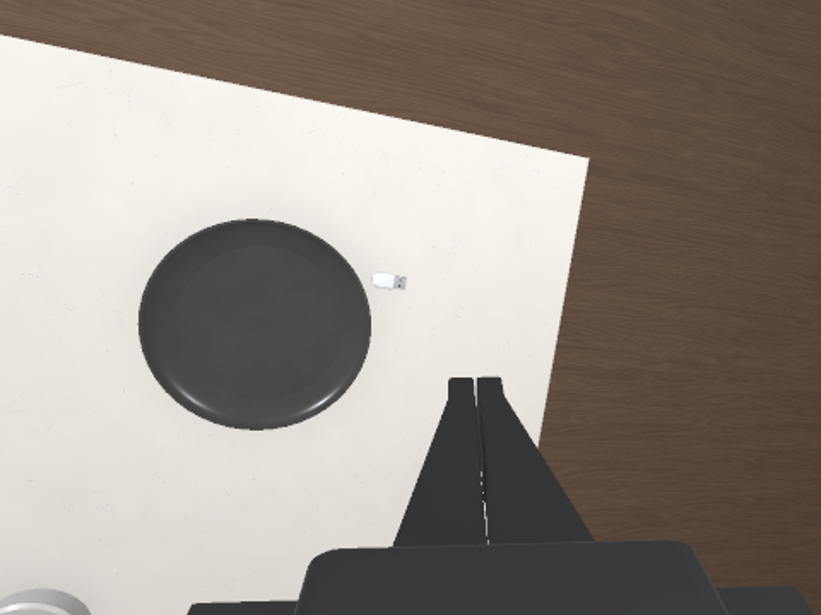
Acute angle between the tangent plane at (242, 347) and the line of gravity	90 deg
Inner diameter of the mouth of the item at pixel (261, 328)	18.9 centimeters
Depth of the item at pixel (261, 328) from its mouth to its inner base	1.5 centimeters
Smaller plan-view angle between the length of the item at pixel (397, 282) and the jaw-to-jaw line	11 deg
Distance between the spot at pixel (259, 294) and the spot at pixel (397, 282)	12.6 centimeters
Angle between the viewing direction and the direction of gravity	14 deg
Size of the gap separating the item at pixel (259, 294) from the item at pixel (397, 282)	1.2 centimeters
